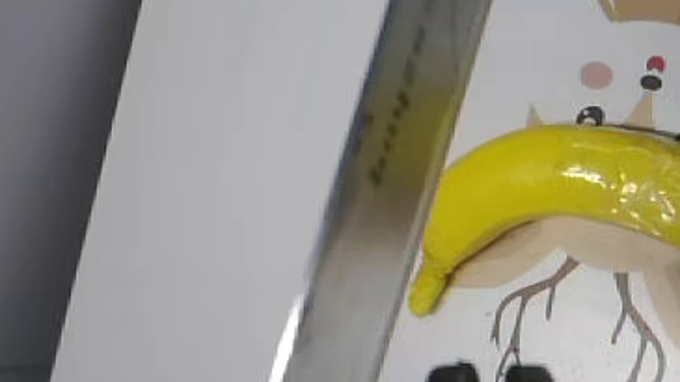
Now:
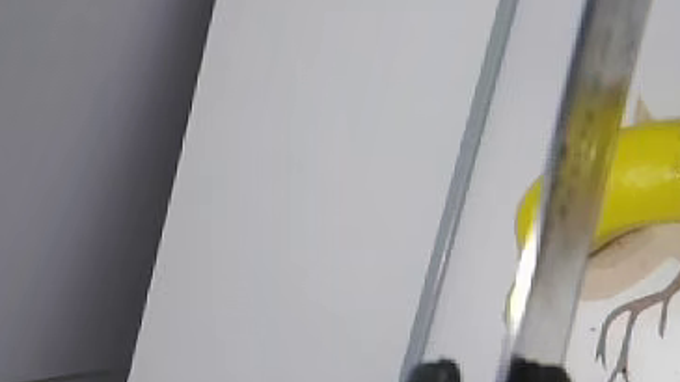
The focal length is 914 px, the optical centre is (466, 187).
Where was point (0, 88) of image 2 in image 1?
out of view
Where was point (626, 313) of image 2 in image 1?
[518, 299]
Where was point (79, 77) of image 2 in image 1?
[7, 78]
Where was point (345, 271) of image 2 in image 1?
[263, 263]
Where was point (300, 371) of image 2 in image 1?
[220, 358]
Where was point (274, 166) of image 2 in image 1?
[197, 165]
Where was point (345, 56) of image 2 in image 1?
[265, 63]
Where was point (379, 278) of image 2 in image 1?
[295, 269]
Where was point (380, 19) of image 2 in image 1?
[299, 29]
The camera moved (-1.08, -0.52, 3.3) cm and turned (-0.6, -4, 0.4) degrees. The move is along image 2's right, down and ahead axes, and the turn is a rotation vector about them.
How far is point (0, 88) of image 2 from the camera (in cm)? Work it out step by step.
Same point in image 1: out of view, so can't triangulate
Depth by eye ≈ 38.4 cm
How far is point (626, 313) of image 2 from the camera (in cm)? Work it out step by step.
Same point in image 1: (518, 299)
Lens distortion: small
Without the rotation = (518, 299) rotated by (0.6, 4, -0.4) degrees = (583, 289)
Disparity in x = 583 - 626 = -43 px
Pixels from centre = 583 - 466 = 117 px
Depth = (focal length * move right - pixels from centre * move ahead) / disparity = (914 * (-1.08) - 117 * 3.3) / (-43) = (-987.12 - 386.1) / (-43) = -1373.22 / (-43) = 31.9 cm
